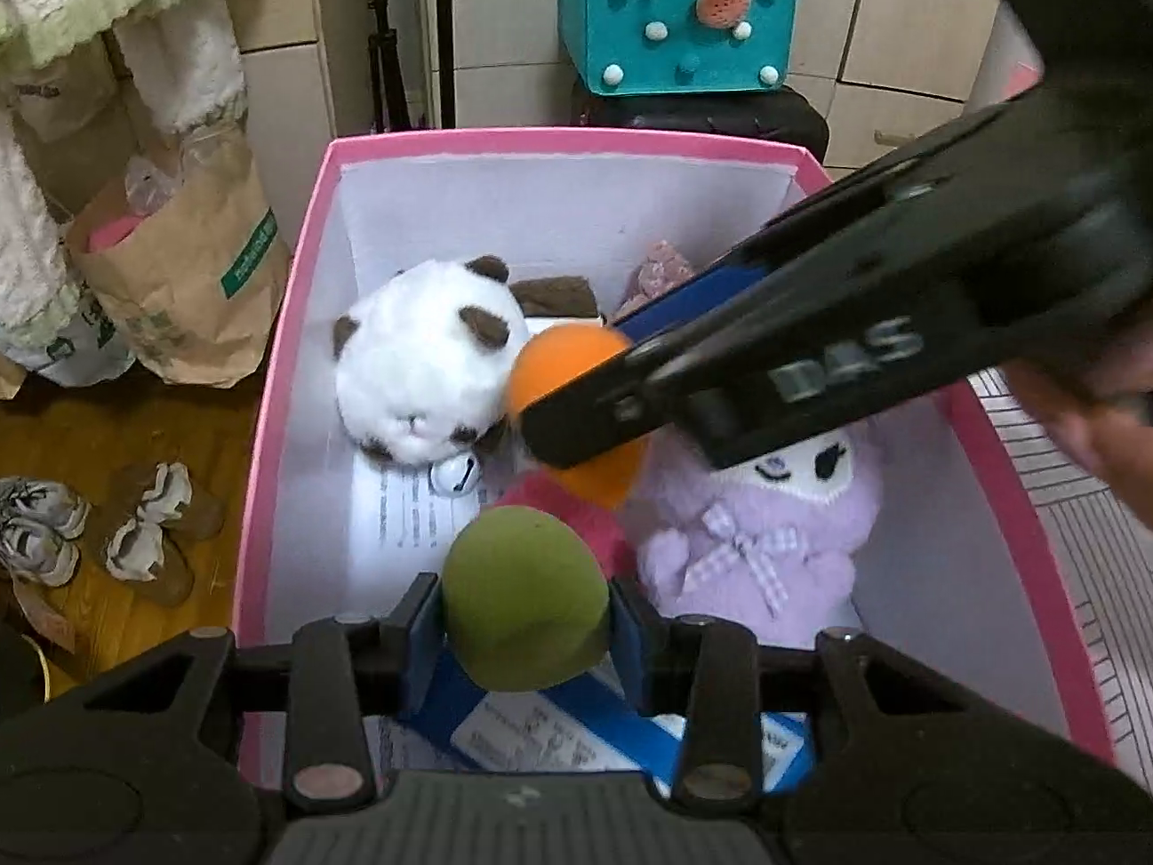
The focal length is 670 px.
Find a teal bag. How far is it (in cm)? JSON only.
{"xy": [656, 12], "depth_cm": 65.7}
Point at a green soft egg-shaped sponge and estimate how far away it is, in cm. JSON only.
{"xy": [523, 586], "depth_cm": 13.1}
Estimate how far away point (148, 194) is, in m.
0.764
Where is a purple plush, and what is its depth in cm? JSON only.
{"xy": [756, 542], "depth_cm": 16.8}
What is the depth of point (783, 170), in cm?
24.9
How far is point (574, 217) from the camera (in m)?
0.268
